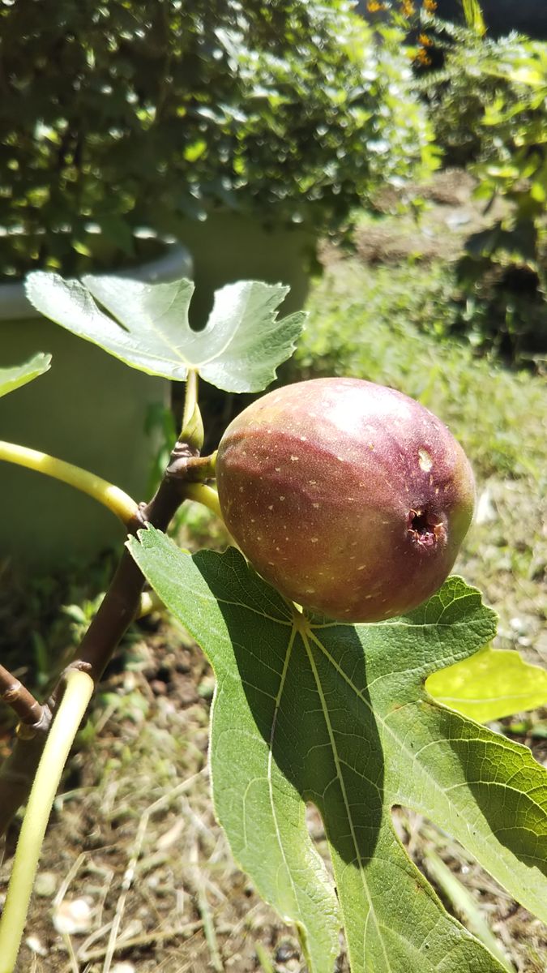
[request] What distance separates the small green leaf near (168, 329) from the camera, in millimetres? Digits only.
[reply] 303
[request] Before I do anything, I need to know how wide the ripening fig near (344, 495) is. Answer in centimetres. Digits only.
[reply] 5
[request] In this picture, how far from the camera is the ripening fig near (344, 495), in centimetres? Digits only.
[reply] 22
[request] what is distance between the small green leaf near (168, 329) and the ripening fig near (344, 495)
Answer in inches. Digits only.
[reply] 4
